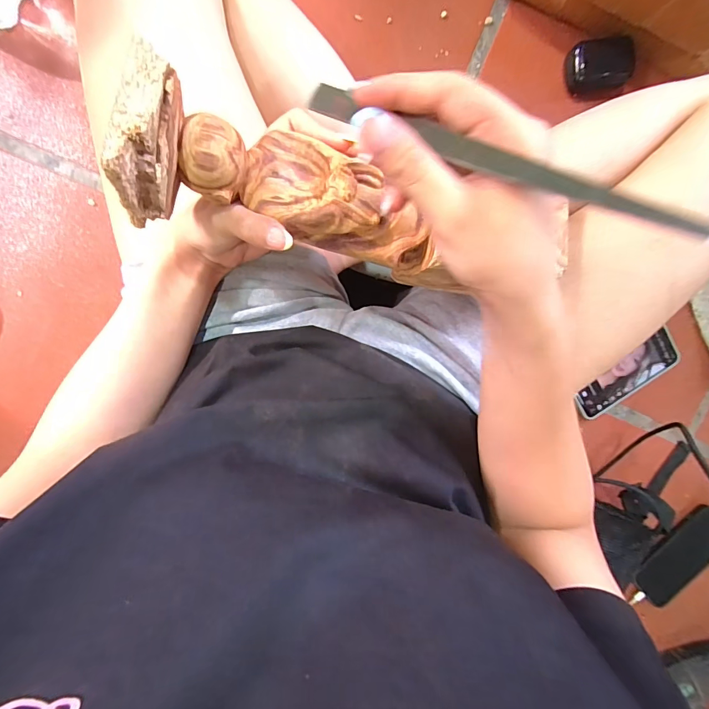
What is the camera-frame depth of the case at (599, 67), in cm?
45.9
